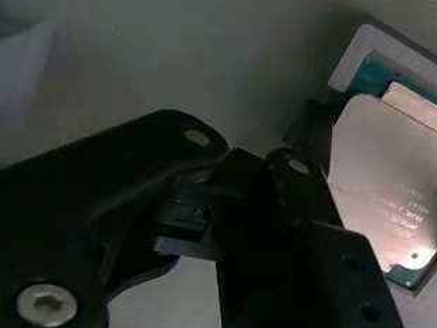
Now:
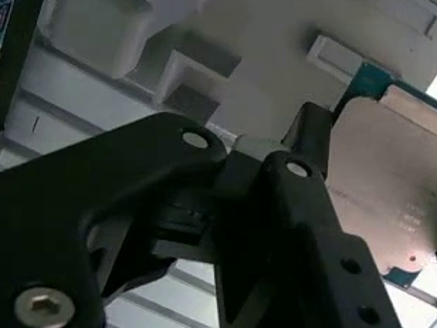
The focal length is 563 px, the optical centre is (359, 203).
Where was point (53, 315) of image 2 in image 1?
on the gripper
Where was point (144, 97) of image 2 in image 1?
out of view
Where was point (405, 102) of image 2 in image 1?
moved
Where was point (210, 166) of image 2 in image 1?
on the gripper
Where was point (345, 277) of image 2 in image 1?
on the gripper
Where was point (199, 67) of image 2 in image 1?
out of view
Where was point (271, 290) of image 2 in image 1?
on the gripper
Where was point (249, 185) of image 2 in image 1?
on the gripper
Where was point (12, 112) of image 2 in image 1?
out of view
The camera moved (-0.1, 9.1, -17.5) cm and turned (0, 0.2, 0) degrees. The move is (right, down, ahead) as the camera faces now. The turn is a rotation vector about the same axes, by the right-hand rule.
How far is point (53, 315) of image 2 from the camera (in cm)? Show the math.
Same point in image 1: it moves with the camera, so can't triangulate
Depth ≈ 6.1 cm
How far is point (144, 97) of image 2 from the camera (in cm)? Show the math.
Same point in image 1: out of view, so can't triangulate
Depth ≈ 36.3 cm
